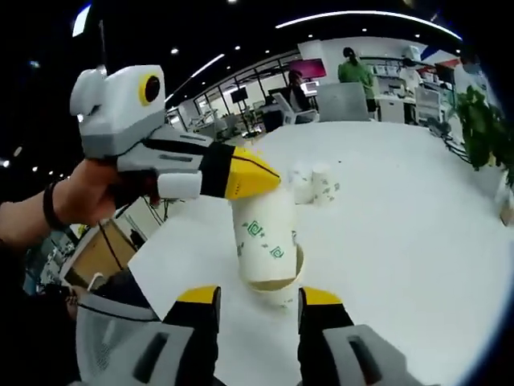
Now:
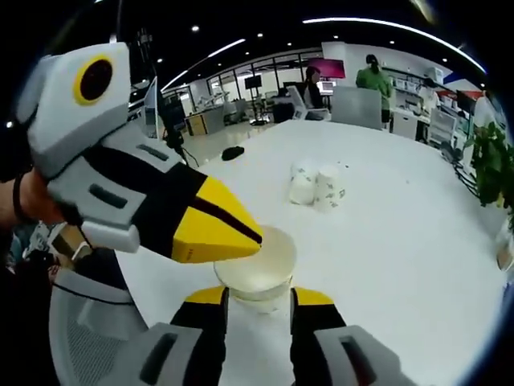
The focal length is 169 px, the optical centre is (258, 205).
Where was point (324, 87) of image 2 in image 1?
[308, 88]
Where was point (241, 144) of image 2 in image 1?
hidden
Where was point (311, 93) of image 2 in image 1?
[296, 97]
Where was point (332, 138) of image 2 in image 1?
[323, 137]
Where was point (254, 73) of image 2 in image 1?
[238, 86]
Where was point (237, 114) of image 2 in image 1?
[228, 130]
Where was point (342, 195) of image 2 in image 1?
[337, 188]
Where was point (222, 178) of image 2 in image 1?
hidden
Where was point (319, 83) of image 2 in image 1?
[302, 85]
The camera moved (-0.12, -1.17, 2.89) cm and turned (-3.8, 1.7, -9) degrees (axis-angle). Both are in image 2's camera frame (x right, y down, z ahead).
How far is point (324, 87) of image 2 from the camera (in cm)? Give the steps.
Match in image 1: (308, 88)
Lens distortion: too large to triangulate
Estimated depth ~ 205.5 cm
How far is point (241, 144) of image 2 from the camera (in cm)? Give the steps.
Match in image 1: hidden, so can't triangulate
Estimated depth ~ 75.3 cm
